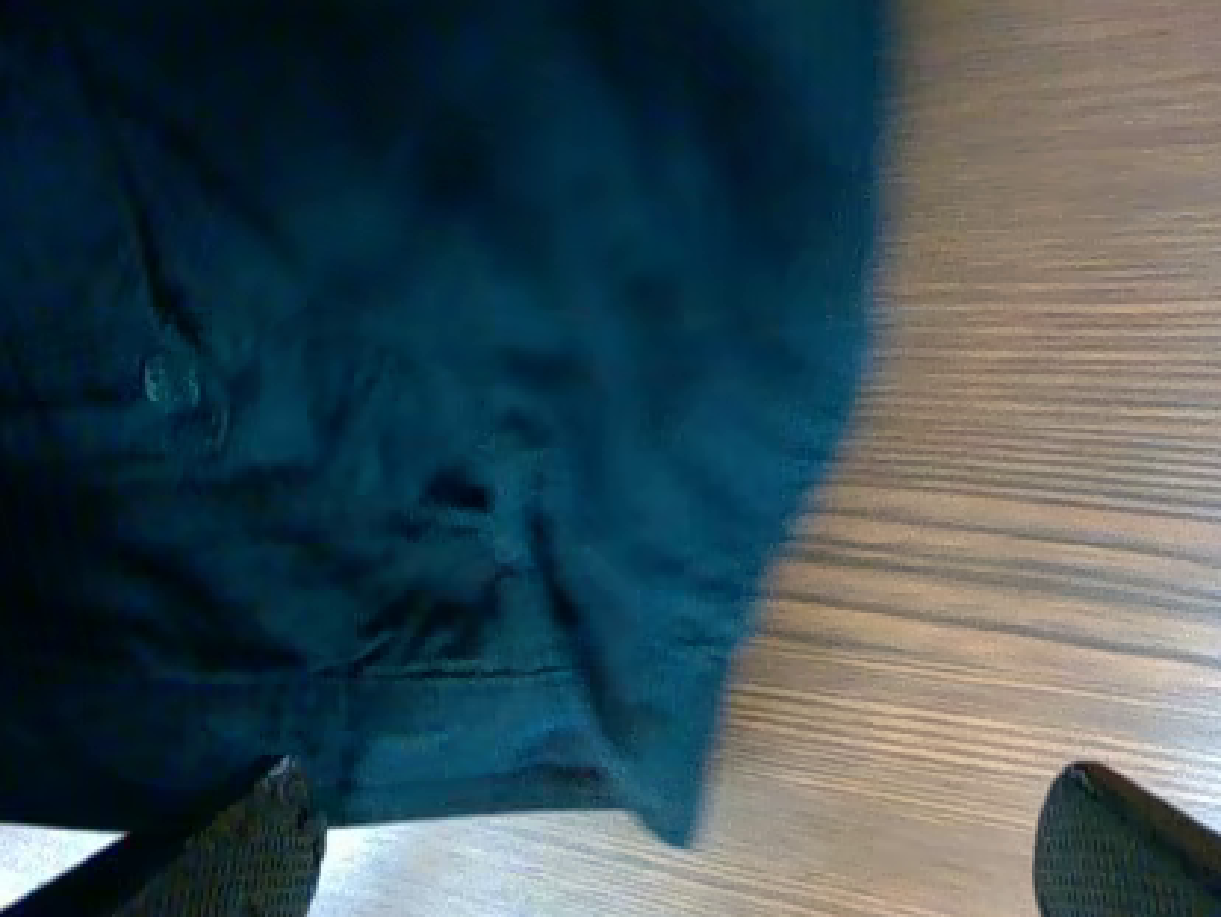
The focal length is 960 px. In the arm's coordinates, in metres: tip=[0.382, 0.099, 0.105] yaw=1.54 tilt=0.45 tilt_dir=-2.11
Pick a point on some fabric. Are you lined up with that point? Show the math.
Fabric: at (334, 414)
Spot straight below the gripper: (894, 518)
Gap right in the picture ≈ -0.134 m
Gap up in the picture ≈ 0.014 m
Picture right, in the arm's axes = (cos(yaw), sin(yaw)) = (cos(1.54), sin(1.54)) = (0.031, 1.000)
Picture up, in the arm's axes = (-sin(yaw), cos(yaw)) = (-1.000, 0.031)
Move = gap right × picture right + gap up × picture up = -0.134 × (0.031, 1.000) + 0.014 × (-1.000, 0.031) = (-0.018, -0.134) m
Goal = tip + move = (0.382, 0.099) + (-0.018, -0.134) = (0.364, -0.035) m
Distance to move = √((-0.018)² + (-0.134)²) = 0.135 m
Lined up (within 0.02 m)? 0.135 ≥ 0.02, so no
